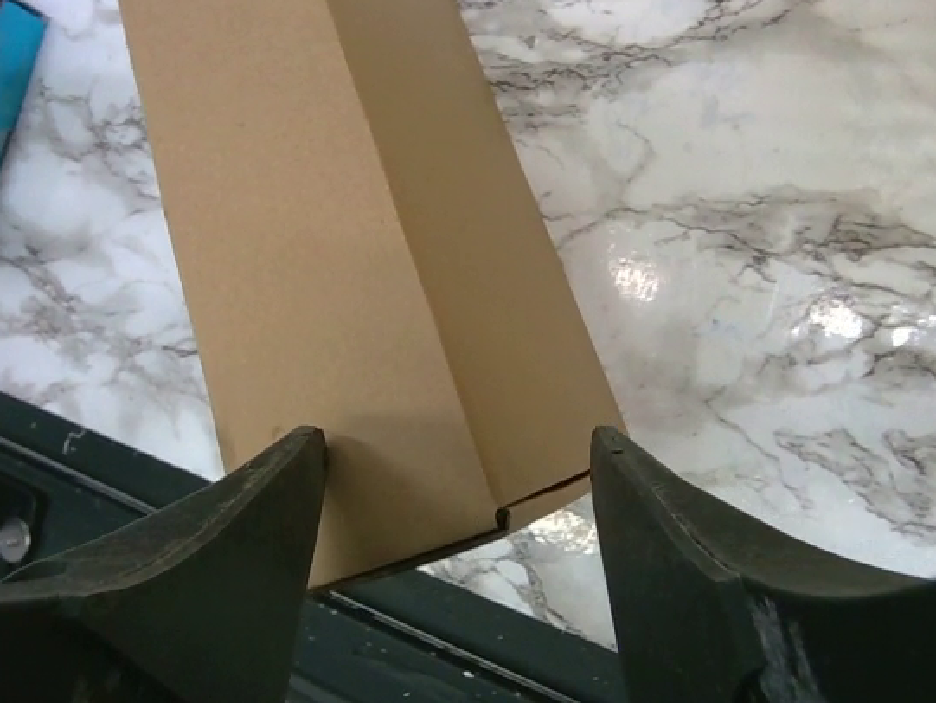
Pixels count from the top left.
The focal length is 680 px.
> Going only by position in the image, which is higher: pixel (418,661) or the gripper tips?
In the image, the gripper tips appear higher than pixel (418,661).
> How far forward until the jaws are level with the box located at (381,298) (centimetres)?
The gripper's remaining advance to be level with the box located at (381,298) is 2.9 cm.
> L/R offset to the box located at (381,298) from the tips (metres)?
To line the gripper up with the box located at (381,298), it needs to move 0.017 m to the left.
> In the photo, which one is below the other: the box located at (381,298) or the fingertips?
The fingertips appear below the box located at (381,298) in the photo.
